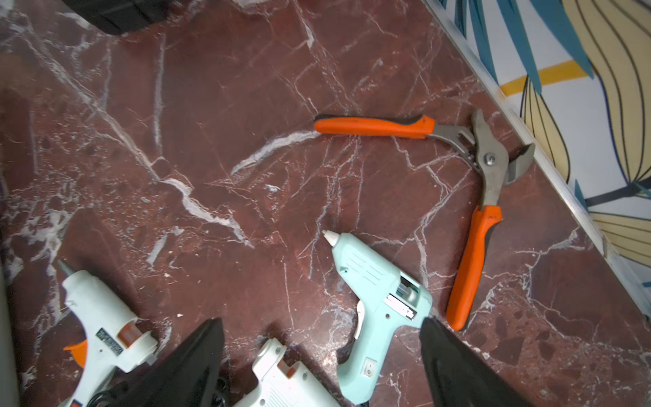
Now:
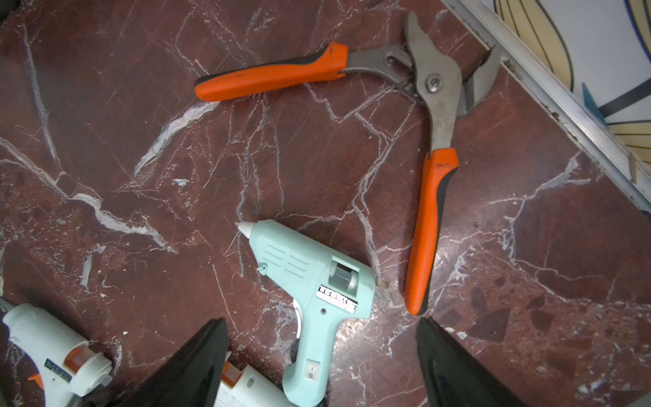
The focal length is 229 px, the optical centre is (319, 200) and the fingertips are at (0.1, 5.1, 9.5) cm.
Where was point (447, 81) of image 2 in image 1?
[499, 159]
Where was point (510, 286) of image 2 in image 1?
[525, 319]
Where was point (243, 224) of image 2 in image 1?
[329, 233]
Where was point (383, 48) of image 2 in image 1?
[456, 126]
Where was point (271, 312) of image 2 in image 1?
[329, 314]
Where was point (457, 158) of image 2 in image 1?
[501, 214]
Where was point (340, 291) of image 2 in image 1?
[404, 301]
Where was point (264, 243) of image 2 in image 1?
[349, 251]
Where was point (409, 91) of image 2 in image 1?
[470, 160]
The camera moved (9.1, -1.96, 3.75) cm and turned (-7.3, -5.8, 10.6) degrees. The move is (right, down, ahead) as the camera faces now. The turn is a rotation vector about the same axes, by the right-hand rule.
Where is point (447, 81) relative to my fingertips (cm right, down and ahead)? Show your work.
In image 1: (499, 159)
Lens distortion: small
Corrected for the turn = (499, 159) rotated by (7.3, 5.8, -10.6) degrees = (534, 83)
Disparity in x = 534 - 447 = 87 px
Pixels from centre = 534 - 319 = 215 px
Depth = (focal length * move right - pixels from centre * move ahead) / disparity = (229 * 9.1 - 215 * 3.75) / 87 = (2083.9 - 806.25) / 87 = 1277.65 / 87 = 14.7 cm
Right of the camera ~ 8.3 cm
Down from the camera ~ -7.1 cm
From the fingertips = (right, down, depth) - fingertips = (8.3, -7.1, 14.7) - (0.1, 5.1, 9.5) = (8.2, -12.2, 5.2) cm
If I closed now, would that point be between the fingertips? no
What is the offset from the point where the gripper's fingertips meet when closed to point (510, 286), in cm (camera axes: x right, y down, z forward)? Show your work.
In image 1: (525, 319)
Lens distortion: small
Corrected for the turn = (525, 319) rotated by (7.3, 5.8, -10.6) degrees = (577, 251)
Disparity in x = 577 - 510 = 67 px
Pixels from centre = 577 - 319 = 258 px
Depth = (focal length * move right - pixels from centre * move ahead) / disparity = (229 * 9.1 - 258 * 3.75) / 67 = (2083.9 - 967.5) / 67 = 1116.4 / 67 = 16.7 cm
Right of the camera ~ 14.0 cm
Down from the camera ~ 5.8 cm
From the fingertips = (right, down, depth) - fingertips = (14.0, 5.8, 16.7) - (0.1, 5.1, 9.5) = (13.9, 0.7, 7.2) cm
If I closed now, would that point be between the fingertips? no
